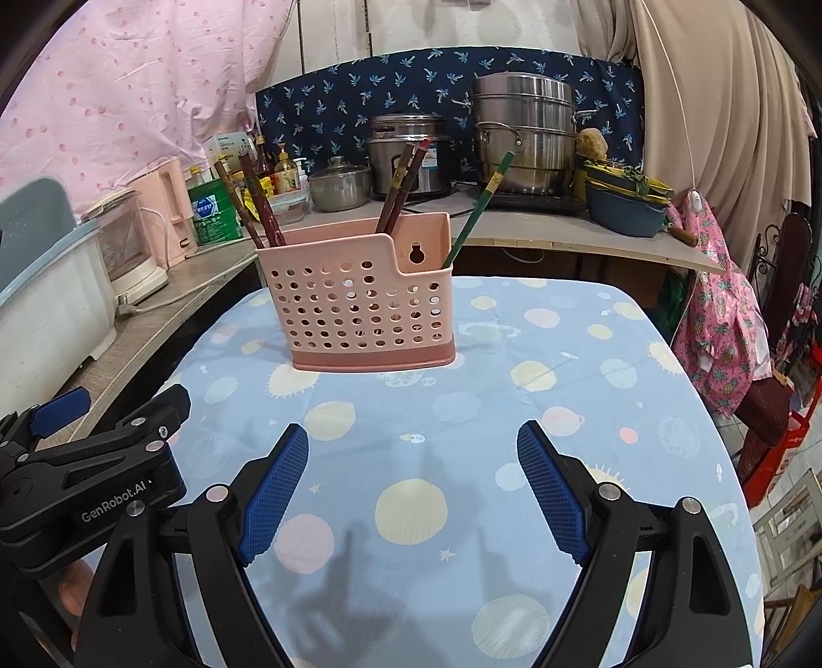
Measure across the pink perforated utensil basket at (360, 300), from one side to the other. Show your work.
True span ~ 16.0 cm
Opposite edges: (351, 220), (367, 371)
Span in pixels = sqrt((367 - 351)**2 + (371 - 220)**2) = 152 px
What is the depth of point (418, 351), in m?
0.329
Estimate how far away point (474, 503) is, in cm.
20.9
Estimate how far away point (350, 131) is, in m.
0.964
